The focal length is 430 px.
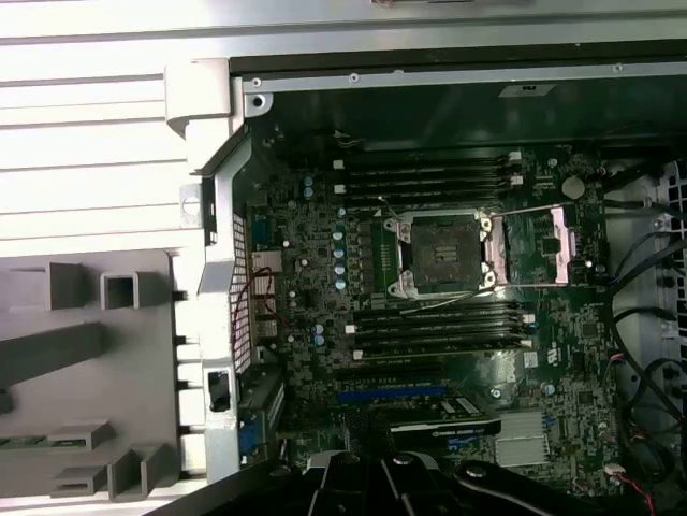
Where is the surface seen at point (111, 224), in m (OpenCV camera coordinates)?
(-0.207, -0.034, 0.380)

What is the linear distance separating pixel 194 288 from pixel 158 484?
0.551ft

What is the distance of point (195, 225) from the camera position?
0.746 ft

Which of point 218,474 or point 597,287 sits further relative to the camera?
point 597,287

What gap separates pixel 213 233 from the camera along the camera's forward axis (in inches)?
9.05

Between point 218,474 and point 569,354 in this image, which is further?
point 569,354

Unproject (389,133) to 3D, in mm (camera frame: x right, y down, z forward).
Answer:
(37, -98, 326)

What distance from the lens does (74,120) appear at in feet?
1.25

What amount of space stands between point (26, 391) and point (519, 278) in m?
0.44

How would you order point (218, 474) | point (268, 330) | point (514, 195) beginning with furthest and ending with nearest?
1. point (514, 195)
2. point (268, 330)
3. point (218, 474)

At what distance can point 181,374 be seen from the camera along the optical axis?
1.236 ft

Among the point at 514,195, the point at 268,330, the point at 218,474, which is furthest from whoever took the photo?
the point at 514,195

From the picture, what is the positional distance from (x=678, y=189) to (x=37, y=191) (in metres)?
0.57

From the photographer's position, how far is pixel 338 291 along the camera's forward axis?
361mm

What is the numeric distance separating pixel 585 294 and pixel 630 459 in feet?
0.48

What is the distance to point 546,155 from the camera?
14.55 inches

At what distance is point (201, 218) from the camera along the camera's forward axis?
227 millimetres

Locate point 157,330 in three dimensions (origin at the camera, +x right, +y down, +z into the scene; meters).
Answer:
(-0.162, 0.060, 0.373)

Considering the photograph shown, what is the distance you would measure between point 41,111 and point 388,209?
1.068ft

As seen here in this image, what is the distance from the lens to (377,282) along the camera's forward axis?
0.36 meters

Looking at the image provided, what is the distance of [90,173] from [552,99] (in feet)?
1.23

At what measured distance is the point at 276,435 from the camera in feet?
0.93

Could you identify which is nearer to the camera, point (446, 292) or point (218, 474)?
point (218, 474)
